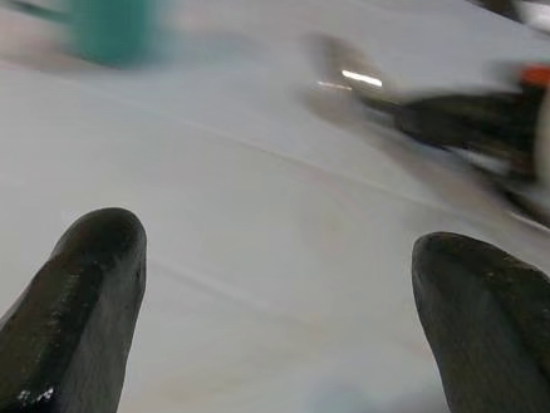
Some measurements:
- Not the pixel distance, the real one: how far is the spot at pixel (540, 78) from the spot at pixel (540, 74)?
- 0.2 centimeters or so.
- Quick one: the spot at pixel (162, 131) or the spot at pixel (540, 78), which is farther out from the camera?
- The spot at pixel (162, 131) is the farther one.
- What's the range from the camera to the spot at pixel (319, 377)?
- Looks like 17.1 centimeters.
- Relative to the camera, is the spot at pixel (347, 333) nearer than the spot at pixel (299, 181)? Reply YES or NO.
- YES
